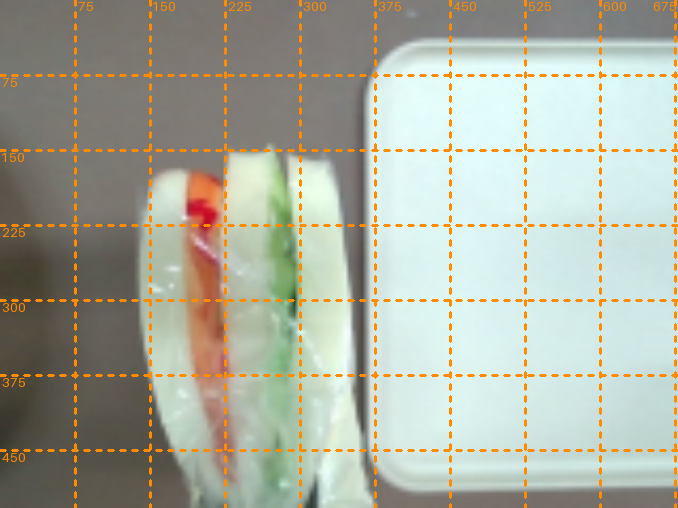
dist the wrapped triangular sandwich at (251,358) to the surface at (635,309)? Looks like 0.315 metres.
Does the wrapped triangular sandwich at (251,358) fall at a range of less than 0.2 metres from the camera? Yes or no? Yes
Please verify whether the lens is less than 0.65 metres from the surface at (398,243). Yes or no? Yes
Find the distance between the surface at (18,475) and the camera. Depth: 0.403 metres.
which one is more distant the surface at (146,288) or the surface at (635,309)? The surface at (635,309) sits farther back.
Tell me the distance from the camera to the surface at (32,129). Around 0.377 metres.
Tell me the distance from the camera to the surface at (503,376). Roughly 0.391 metres.
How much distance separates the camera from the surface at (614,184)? Its depth is about 0.378 metres.
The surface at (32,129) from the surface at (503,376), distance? My estimate is 0.313 metres.
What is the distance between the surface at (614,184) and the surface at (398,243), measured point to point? Roughly 0.131 metres in a straight line.
